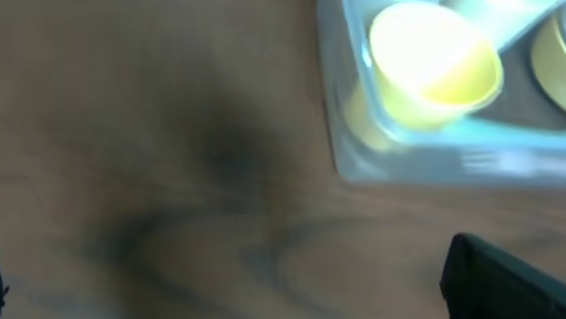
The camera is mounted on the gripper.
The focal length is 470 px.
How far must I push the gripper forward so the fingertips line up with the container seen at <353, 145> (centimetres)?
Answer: 17.2 cm.
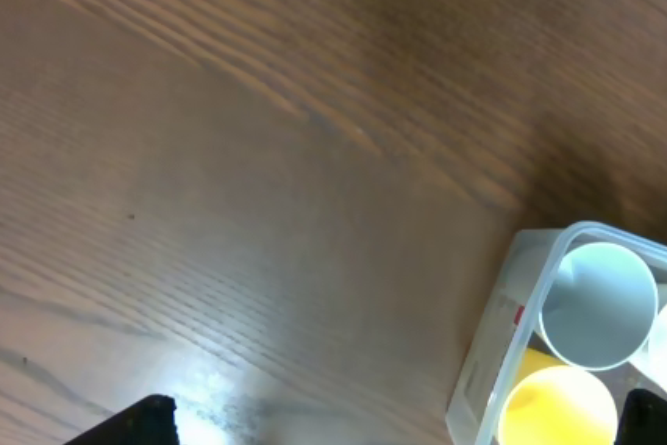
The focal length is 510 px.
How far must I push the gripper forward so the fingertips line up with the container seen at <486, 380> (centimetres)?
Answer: 17.5 cm.
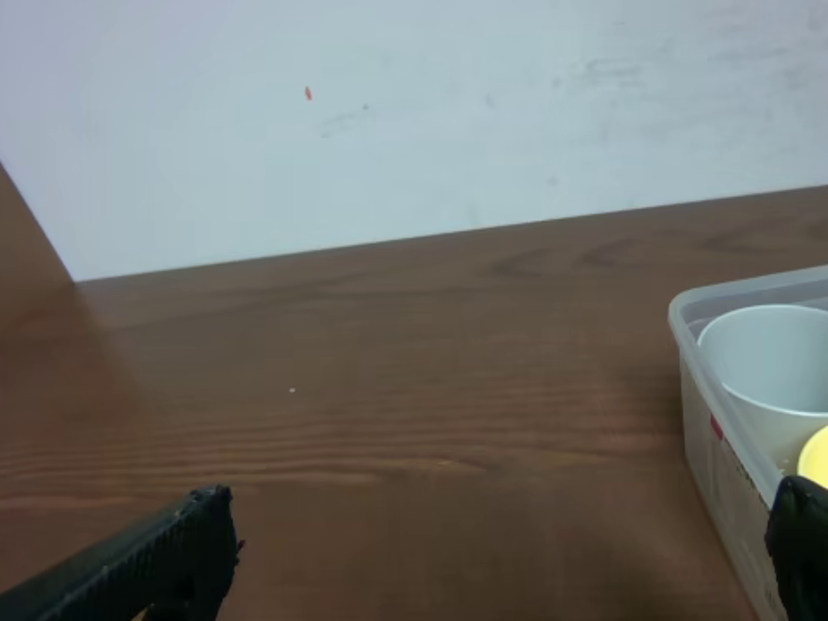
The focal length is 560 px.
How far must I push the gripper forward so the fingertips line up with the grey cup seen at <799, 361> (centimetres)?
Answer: 16.0 cm.
